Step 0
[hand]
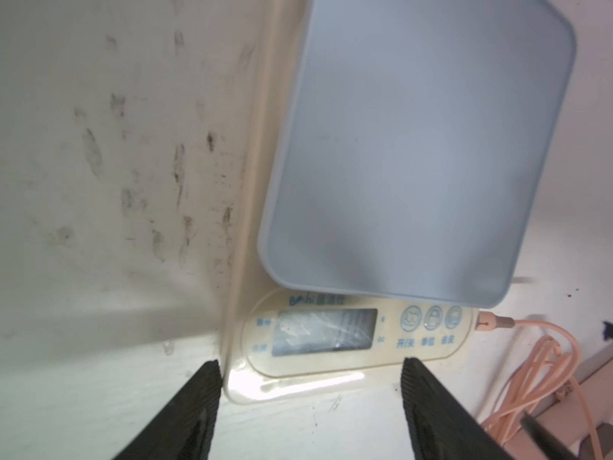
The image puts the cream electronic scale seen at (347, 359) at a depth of 11.3cm.
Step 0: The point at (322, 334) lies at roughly 10.5cm from the camera.
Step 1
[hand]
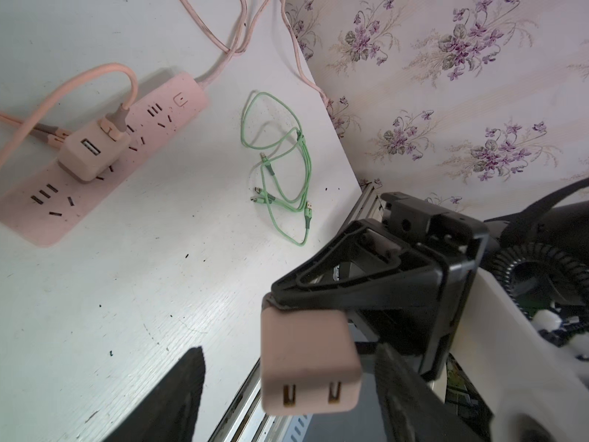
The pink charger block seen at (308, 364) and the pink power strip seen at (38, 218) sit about 22.5cm from each other.
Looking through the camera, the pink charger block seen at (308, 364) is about 10.2cm away.
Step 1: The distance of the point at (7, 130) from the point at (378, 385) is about 31.5cm.
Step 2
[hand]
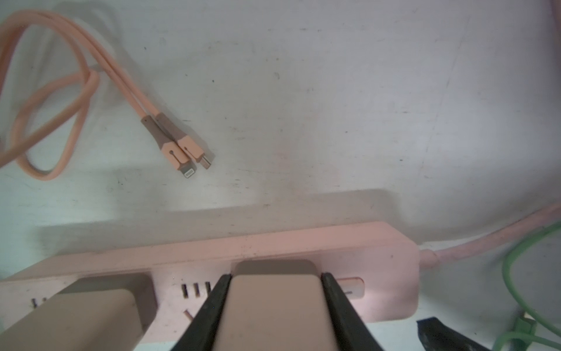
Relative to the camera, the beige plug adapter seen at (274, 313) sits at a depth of 7.0cm.
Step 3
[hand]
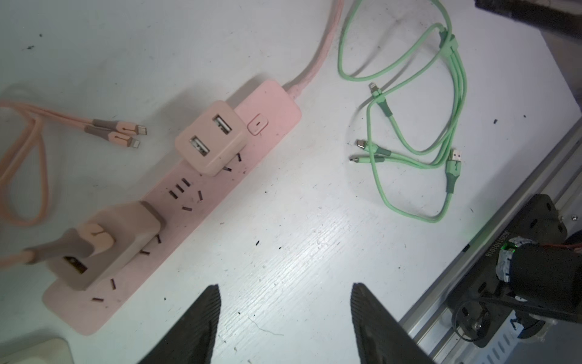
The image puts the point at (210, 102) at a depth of 19.2cm.
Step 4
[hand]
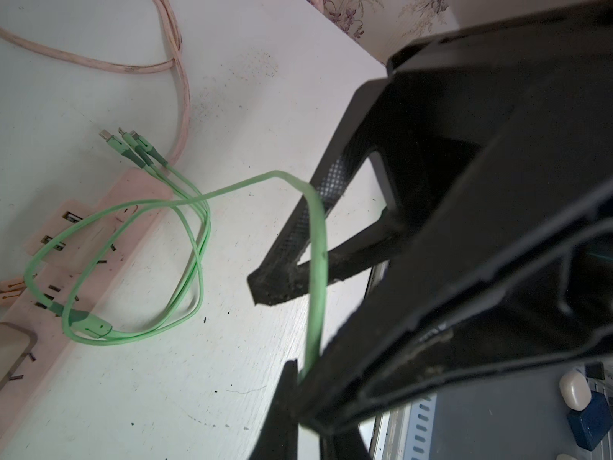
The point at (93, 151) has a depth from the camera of 25.4cm.
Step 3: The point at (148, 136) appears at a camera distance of 18.0cm.
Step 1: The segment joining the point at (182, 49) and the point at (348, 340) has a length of 39.2cm.
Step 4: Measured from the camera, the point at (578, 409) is 42.7cm away.
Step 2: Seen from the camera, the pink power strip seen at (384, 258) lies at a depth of 9.8cm.
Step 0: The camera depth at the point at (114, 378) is 10.0cm.
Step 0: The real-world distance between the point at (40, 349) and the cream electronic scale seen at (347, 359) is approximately 11.2cm.
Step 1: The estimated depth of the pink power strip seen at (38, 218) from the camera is 18.7cm.
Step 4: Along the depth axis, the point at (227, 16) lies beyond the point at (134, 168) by 10.9cm.
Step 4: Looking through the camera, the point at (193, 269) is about 26.2cm away.
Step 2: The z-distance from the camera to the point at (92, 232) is 11.3cm.
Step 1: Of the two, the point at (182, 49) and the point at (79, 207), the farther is the point at (182, 49).
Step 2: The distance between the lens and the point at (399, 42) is 9.0cm.
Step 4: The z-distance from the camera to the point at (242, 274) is 28.3cm.
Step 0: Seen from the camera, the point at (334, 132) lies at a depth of 8.0cm.
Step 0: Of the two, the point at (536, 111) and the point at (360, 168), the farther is the point at (536, 111).
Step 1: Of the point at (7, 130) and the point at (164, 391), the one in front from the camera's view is the point at (164, 391).
